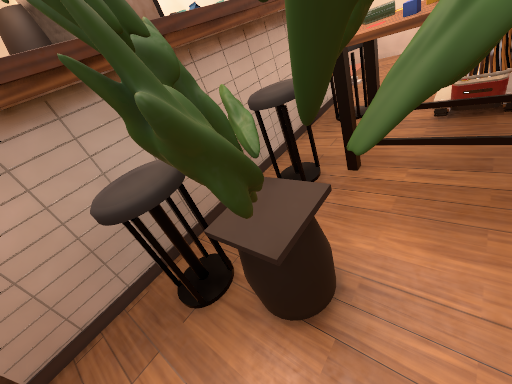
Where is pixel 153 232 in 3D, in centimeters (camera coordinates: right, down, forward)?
(-60.2, 23.8, 139.3)

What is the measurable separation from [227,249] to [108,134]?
87.5 centimetres

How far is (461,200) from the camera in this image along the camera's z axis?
3.762ft

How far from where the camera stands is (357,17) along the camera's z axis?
68.3 centimetres

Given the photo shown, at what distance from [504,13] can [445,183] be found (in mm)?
998

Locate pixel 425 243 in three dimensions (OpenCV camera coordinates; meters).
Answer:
(0.738, 0.224, 1.032)

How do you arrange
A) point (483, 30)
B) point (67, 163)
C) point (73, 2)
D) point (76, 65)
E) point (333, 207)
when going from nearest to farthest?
point (73, 2) → point (76, 65) → point (483, 30) → point (67, 163) → point (333, 207)

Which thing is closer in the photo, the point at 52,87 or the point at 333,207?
the point at 52,87

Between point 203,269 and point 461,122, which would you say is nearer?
point 203,269

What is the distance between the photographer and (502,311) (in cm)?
75.9

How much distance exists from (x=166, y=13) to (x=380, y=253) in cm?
287.9

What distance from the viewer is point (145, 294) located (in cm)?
135.1

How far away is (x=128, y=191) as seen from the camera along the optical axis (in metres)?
0.860

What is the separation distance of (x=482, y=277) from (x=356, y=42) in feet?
3.705

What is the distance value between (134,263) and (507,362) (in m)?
1.543

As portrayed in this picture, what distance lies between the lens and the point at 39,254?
3.361 ft

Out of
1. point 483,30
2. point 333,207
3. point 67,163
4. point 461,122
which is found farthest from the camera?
point 461,122

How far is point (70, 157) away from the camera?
106.1cm

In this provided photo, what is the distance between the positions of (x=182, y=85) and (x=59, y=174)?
73.3 centimetres

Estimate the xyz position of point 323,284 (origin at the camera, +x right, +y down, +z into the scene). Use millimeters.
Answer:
(251, 343, 880)

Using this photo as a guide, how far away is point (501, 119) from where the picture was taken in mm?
1543

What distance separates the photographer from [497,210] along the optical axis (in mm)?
1043
